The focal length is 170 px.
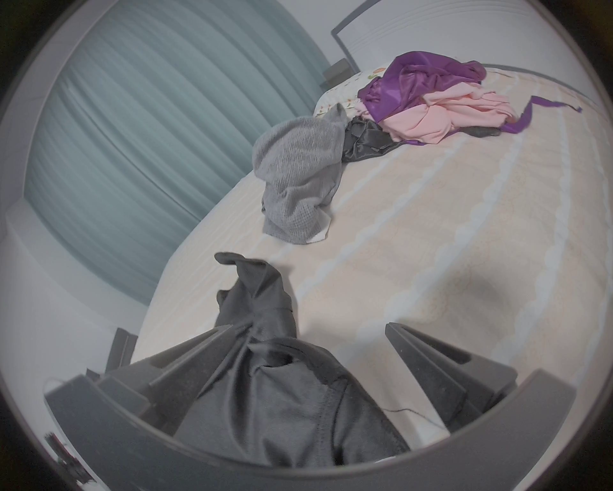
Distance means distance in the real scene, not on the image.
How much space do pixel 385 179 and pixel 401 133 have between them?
0.098 meters

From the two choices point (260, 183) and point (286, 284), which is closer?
point (286, 284)

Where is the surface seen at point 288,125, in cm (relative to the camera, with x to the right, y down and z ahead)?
(-2.9, -19.7, 23.4)

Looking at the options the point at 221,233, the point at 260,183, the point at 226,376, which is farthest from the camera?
the point at 260,183

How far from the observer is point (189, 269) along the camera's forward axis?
0.503m

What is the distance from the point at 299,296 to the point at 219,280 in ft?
0.694

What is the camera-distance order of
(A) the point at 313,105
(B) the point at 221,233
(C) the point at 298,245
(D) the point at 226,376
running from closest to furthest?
(D) the point at 226,376, (C) the point at 298,245, (B) the point at 221,233, (A) the point at 313,105

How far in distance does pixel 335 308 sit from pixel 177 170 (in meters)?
1.522

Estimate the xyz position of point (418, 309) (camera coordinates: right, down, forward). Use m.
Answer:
(0.080, 0.045, 0.099)

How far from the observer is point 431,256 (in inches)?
4.48

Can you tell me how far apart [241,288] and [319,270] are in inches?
3.81

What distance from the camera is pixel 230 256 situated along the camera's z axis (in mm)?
194

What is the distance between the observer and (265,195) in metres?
0.231

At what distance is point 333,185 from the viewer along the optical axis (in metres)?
0.254

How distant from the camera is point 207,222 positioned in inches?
31.38

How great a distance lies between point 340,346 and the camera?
0.377 feet

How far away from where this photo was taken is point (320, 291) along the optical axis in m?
0.157

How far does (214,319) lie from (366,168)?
345 mm

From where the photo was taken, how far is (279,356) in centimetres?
11.6

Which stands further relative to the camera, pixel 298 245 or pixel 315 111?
pixel 315 111

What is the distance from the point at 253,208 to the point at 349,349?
0.407 m

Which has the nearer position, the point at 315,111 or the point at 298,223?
the point at 298,223

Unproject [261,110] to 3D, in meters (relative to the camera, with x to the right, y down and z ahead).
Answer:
(-0.335, -1.007, 0.994)
